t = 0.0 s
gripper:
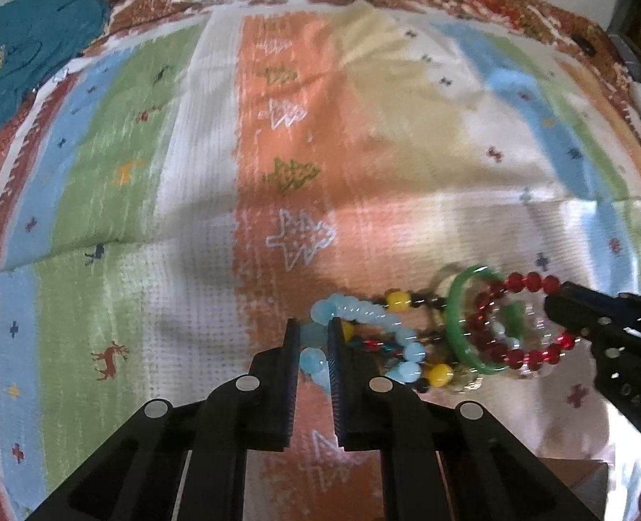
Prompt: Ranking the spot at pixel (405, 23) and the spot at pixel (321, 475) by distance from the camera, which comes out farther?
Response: spot at pixel (405, 23)

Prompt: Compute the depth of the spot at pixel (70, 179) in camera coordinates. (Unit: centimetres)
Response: 20.6

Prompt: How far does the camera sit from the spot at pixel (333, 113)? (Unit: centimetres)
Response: 24.0

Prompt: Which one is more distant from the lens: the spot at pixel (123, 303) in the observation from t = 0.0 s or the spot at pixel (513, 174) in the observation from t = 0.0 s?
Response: spot at pixel (513, 174) in the observation from t = 0.0 s

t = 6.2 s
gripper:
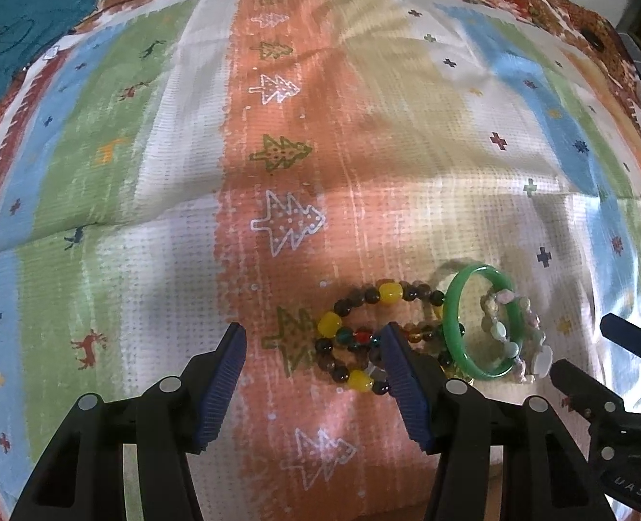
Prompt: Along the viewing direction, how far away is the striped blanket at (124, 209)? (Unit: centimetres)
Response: 16.7

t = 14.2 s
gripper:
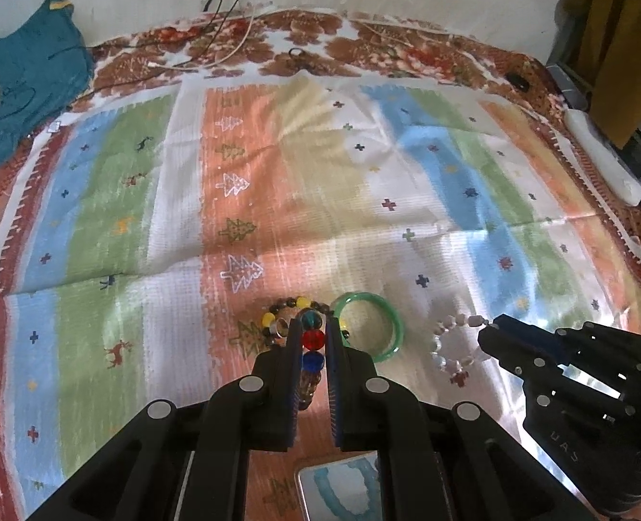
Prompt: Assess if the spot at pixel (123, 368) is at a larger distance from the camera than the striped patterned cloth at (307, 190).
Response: Nope.

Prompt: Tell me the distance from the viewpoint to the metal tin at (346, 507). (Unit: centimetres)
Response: 18.7

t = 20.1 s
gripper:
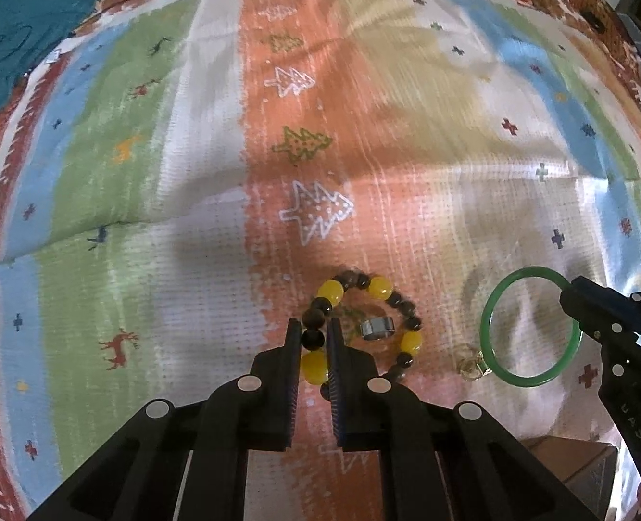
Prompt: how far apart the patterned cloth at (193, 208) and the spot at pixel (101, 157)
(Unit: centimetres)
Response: 12.6

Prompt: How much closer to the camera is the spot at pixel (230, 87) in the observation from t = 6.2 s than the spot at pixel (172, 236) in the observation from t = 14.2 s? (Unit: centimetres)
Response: 9.3

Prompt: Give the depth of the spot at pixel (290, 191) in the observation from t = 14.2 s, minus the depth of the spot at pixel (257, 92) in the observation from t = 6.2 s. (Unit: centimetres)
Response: 14.6

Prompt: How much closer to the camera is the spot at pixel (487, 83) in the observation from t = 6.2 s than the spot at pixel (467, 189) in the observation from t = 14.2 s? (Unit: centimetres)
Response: 15.9

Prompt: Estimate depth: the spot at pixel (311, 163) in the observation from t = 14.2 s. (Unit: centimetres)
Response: 38.9

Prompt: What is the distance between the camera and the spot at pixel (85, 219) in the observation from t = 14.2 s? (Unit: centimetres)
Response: 29.6

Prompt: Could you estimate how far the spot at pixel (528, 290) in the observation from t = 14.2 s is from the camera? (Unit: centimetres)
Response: 32.9

